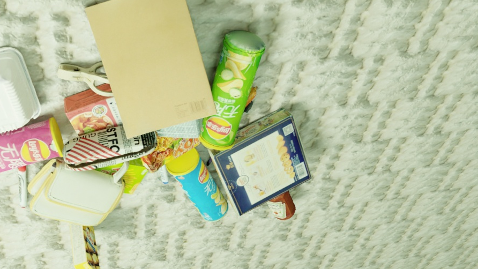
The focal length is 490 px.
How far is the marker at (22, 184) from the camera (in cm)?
95.5
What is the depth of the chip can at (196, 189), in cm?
105.5
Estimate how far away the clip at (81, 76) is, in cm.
79.6
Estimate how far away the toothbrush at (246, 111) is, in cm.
100.7
